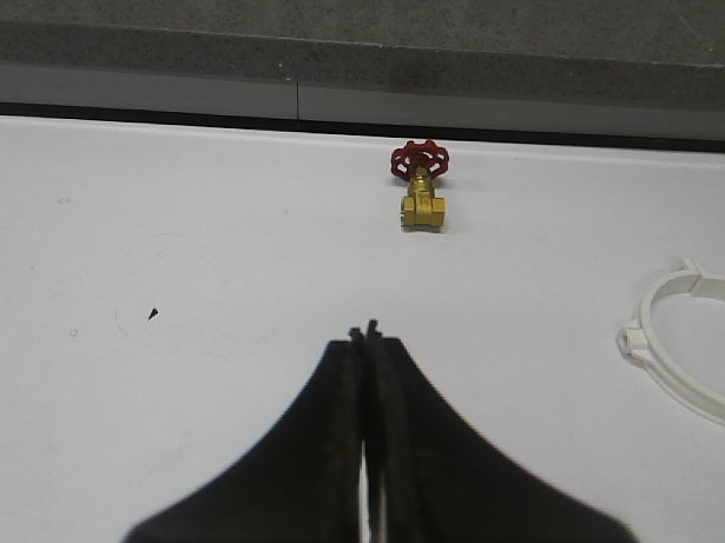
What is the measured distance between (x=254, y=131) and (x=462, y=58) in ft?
0.685

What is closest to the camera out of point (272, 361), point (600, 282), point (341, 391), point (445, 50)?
point (341, 391)

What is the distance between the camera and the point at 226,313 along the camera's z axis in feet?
1.354

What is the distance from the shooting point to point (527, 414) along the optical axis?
1.231ft

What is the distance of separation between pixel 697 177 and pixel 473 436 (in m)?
0.573

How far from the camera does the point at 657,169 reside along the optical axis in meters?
0.559

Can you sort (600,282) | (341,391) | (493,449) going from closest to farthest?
1. (493,449)
2. (341,391)
3. (600,282)

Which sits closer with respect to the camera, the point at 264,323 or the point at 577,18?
the point at 264,323

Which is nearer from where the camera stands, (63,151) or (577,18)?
(63,151)

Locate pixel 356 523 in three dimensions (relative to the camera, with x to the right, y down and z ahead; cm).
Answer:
(-0.1, 2.8, 6.7)

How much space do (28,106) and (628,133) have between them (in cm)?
58.4

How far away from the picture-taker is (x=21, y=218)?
461 millimetres

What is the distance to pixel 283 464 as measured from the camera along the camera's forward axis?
7.5 centimetres

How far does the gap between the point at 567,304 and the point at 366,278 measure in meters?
0.153

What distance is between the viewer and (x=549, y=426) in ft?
1.213

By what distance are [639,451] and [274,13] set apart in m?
0.458

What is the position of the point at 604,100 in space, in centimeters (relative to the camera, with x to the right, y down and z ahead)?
(22.4, -15.9, 53.4)

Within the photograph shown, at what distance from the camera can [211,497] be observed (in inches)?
2.59

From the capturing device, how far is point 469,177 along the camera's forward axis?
533mm

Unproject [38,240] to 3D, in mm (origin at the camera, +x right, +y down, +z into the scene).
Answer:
(-249, -24, 446)

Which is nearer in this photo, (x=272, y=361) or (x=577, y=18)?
(x=272, y=361)

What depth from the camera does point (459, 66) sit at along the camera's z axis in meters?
0.509

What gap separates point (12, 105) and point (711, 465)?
643 millimetres
